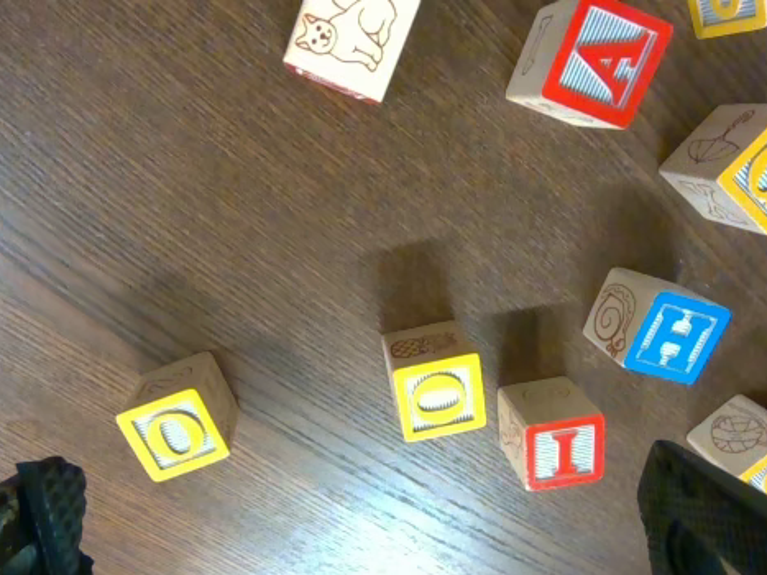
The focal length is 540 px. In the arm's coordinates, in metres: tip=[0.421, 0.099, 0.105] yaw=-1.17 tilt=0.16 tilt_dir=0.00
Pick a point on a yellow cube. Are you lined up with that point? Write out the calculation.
Yellow cube: pixel (431, 354)
Going straight down, the gripper lands at: (323, 293)
Error right in the image ~ 0.037 m
Error up in the image ~ -0.015 m
Image right, in the arm's axes = (cos(yaw), sin(yaw)) = (cos(-1.17), sin(-1.17)) = (0.390, -0.921)
Image up, in the arm's axes = (-sin(yaw), cos(yaw)) = (0.921, 0.390)
Move = error right * image right + error up * image up = 0.037 * (0.390, -0.921) + (-0.015) * (0.921, 0.390) = (0.001, -0.040) m
Target = tip + move = (0.421, 0.099) + (0.001, -0.040) = (0.422, 0.059) m
Distance to move = sqrt(0.001**2 + (-0.040)**2) = 0.040 m
Lined up (within 0.02 m)? 0.040 >= 0.02, so no
